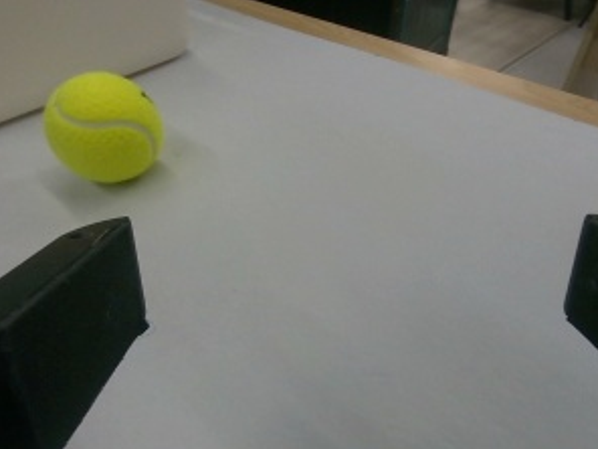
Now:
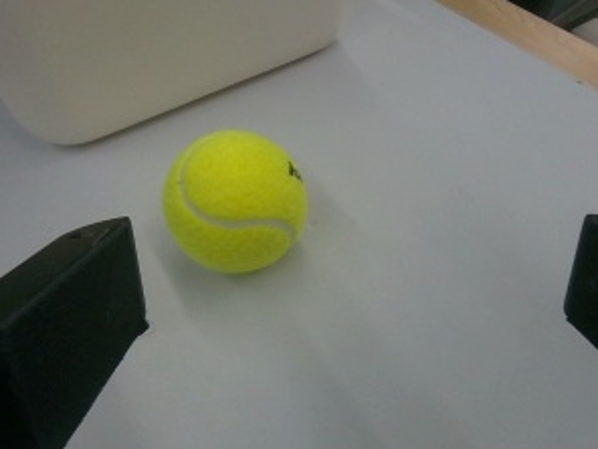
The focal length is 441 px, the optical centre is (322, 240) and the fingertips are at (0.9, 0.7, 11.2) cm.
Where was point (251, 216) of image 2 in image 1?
[113, 118]
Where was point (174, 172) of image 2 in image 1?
[51, 99]
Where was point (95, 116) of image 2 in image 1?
out of view
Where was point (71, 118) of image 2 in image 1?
out of view
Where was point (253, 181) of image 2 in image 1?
[112, 93]
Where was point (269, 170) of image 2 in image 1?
[125, 89]
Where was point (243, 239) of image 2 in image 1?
[110, 137]
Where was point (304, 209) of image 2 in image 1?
[158, 123]
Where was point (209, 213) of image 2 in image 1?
[80, 118]
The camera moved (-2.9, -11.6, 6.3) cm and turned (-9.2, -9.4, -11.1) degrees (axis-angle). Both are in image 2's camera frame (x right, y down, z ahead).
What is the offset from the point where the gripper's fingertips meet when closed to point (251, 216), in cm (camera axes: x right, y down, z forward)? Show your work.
In image 1: (113, 118)
Lens distortion: small
With the camera's turn undone = (113, 118) rotated by (9.2, 9.4, 11.1) degrees = (219, 15)
Parallax in y = 15 − 216 = -201 px
Pixels from centre = 15 − 240 = -225 px
Depth = (focal length × move down − pixels from centre × move ahead) ÷ parallax = (441 × (-11.6) − (-225) × 6.3) ÷ (-201) = (-5115.6 − (-1417.5)) ÷ (-201) = -3698.1 ÷ (-201) = 18.4 cm
Right of the camera = (x − centre x) × depth ÷ focal length = (251 − 322) × 18.4 ÷ 441 = -3.0 cm
Down from the camera = (y − centre y) × depth ÷ focal length = (216 − 240) × 18.4 ÷ 441 = -1.0 cm
Offset = (right, down, depth) − fingertips = (-3.0, -1.0, 18.4) − (0.9, 0.7, 11.2) = (-3.9, -1.7, 7.2) cm
If I closed now, would that point be between the fingertips? no
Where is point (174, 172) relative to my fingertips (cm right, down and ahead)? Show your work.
In image 1: (51, 99)
Lens distortion: small
With the camera's turn undone = (51, 99) rotated by (9.2, 9.4, 11.1) degrees = (164, -13)
Parallax in y = -13 − 172 = -185 px
Pixels from centre = -13 − 240 = -253 px
Depth = (focal length × move down − pixels from centre × move ahead) ÷ parallax = (441 × (-11.6) − (-253) × 6.3) ÷ (-185) = (-5115.6 − (-1593.9)) ÷ (-185) = -3521.7 ÷ (-185) = 19.0 cm
Right of the camera = (x − centre x) × depth ÷ focal length = (174 − 322) × 19.0 ÷ 441 = -6.4 cm
Down from the camera = (y − centre y) × depth ÷ focal length = (172 − 240) × 19.0 ÷ 441 = -2.9 cm
Offset = (right, down, depth) − fingertips = (-6.4, -2.9, 19.0) − (0.9, 0.7, 11.2) = (-7.3, -3.6, 7.8) cm
If I closed now, would that point be between the fingertips? no
